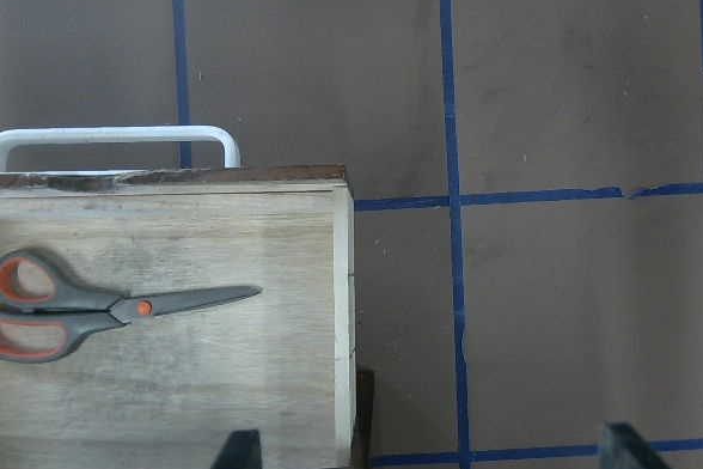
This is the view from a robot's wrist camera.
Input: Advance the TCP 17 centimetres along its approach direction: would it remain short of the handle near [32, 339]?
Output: yes
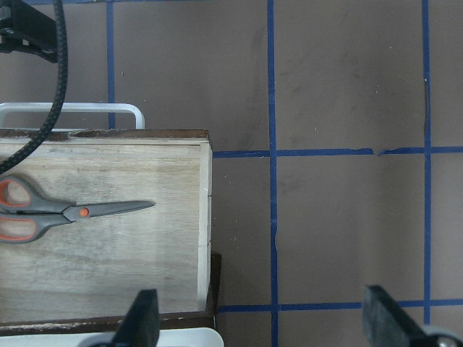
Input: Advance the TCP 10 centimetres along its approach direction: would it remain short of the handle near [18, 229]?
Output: yes
